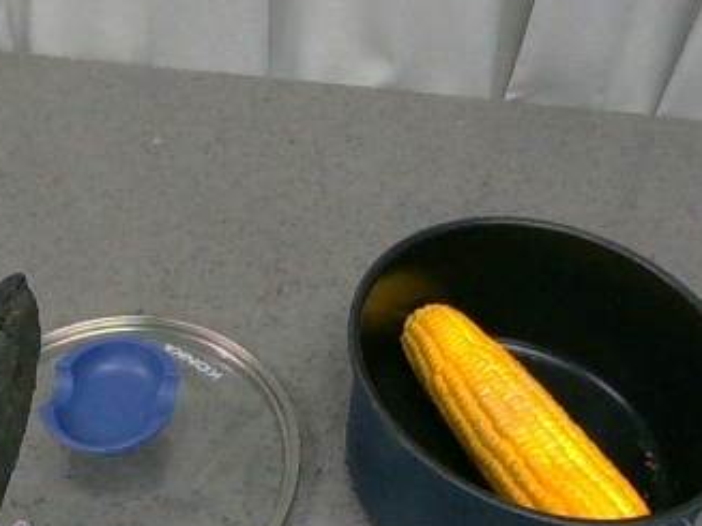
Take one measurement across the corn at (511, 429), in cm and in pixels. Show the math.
Real span ≈ 4.3 cm
Endpoints: (475, 462), (550, 395)
Apparent span = √((550 - 475)² + (462 - 395)²) = 101 px
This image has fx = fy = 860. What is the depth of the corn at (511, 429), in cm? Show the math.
Distance from the camera = focal length × real span / apparent span = 860 × 4.3 / 101 = 36.6 cm
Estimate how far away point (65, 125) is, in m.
0.64
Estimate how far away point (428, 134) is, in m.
0.66
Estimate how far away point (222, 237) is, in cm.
54.1
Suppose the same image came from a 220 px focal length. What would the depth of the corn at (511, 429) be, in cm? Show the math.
Distance from the camera = focal length × real span / apparent span = 220 × 4.3 / 101 = 9.4 cm
